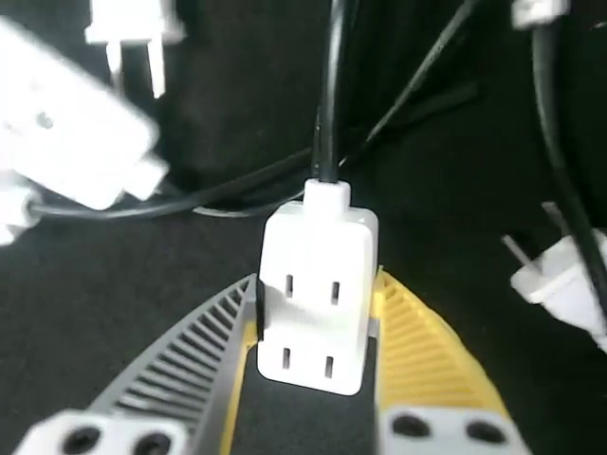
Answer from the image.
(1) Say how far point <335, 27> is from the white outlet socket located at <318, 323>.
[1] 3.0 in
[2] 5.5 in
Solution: 1
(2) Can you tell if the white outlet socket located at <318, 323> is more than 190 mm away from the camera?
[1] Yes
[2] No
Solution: 2
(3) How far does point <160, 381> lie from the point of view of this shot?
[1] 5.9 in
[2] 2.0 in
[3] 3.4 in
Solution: 3
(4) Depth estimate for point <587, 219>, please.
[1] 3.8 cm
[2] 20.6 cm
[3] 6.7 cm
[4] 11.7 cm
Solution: 4
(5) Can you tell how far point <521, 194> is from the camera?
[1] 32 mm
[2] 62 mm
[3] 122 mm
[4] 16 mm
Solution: 3
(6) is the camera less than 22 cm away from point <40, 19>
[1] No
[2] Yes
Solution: 2
